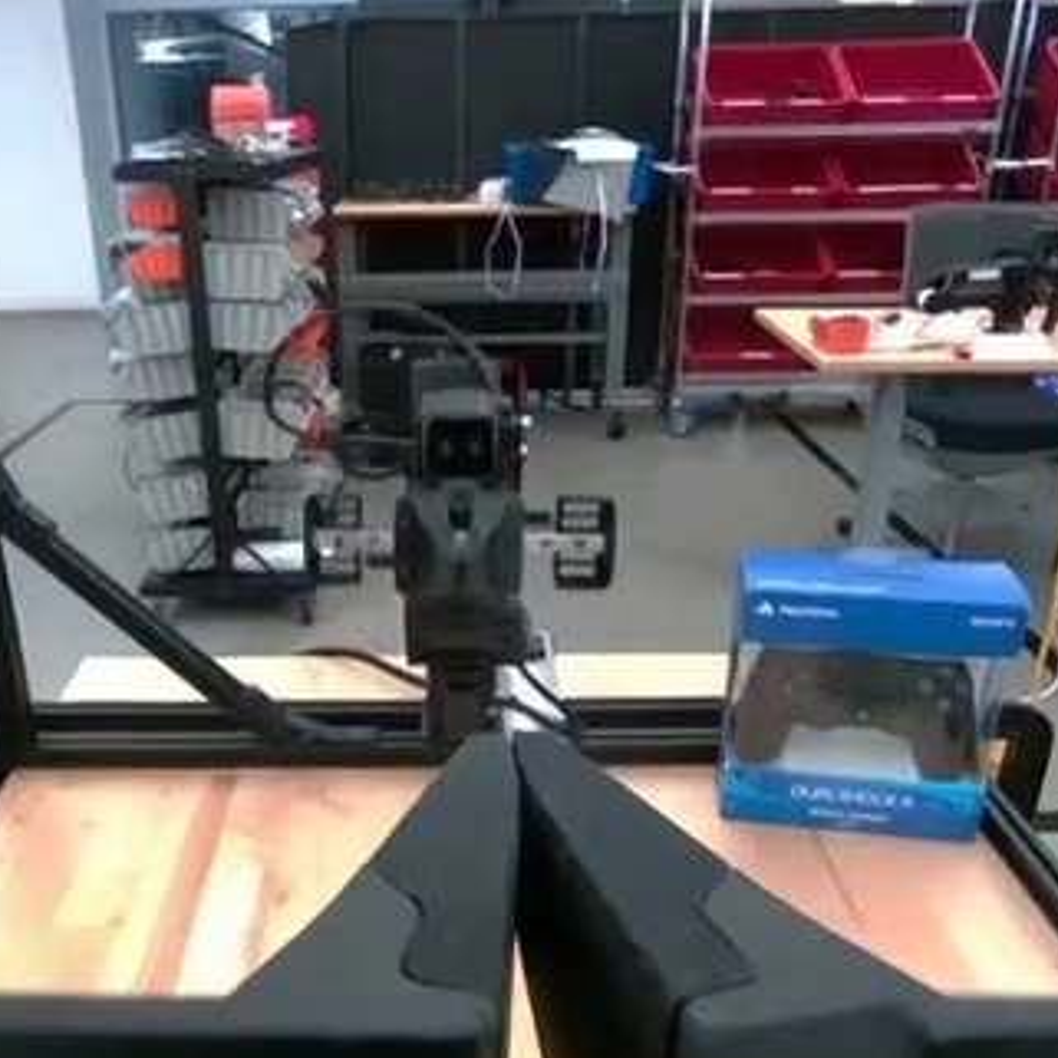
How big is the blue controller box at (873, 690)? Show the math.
True span ≈ 18.6 cm
Opposite edges: (860, 828), (886, 555)
Apparent span = sqrt((886 - 860)^2 + (828 - 555)^2) = 274 px
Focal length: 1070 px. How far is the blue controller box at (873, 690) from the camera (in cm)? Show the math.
Depth = focal length * true span / apparent span = 1070 * 18.6 / 274 = 72.6 cm
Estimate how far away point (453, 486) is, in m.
0.63
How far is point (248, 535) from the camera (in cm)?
279.4
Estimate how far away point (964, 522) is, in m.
3.06
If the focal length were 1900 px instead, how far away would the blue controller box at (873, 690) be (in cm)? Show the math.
Depth = focal length * true span / apparent span = 1900 * 18.6 / 274 = 129.0 cm
